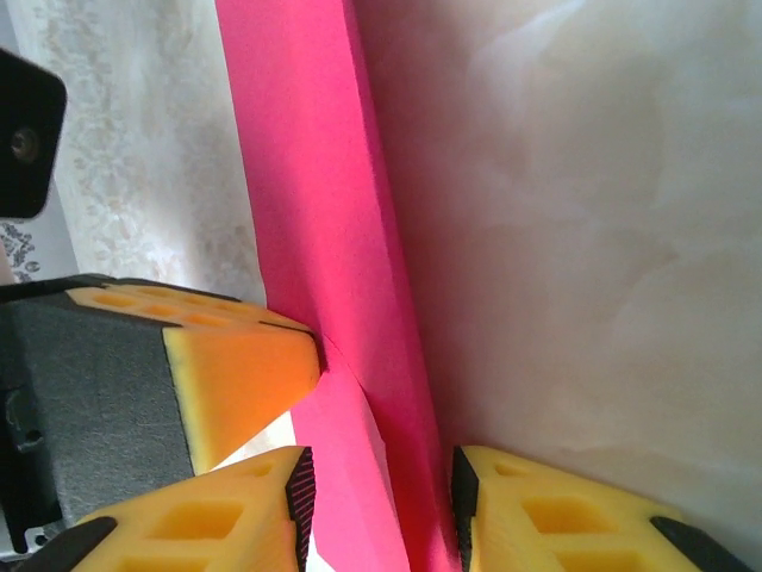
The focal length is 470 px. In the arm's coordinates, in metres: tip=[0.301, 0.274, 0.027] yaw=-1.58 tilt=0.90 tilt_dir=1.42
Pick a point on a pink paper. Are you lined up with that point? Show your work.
Pink paper: pixel (331, 267)
Spot straight below the gripper: (415, 450)
Offset right in the image ≈ -0.032 m
Offset up in the image ≈ 0.032 m
Image right, in the arm's axes = (cos(yaw), sin(yaw)) = (cos(-1.58), sin(-1.58)) = (-0.009, -1.000)
Image up, in the arm's axes = (-sin(yaw), cos(yaw)) = (1.000, -0.009)
Move = offset right × image right + offset up × image up = -0.032 × (-0.009, -1.000) + 0.032 × (1.000, -0.009) = (0.032, 0.032) m
New position = tip + move = (0.301, 0.274) + (0.032, 0.032) = (0.333, 0.306) m
Length of the move = √(0.032² + 0.032²) = 0.045 m
Lined up (within 0.02 m)? 0.045 ≥ 0.02, so no
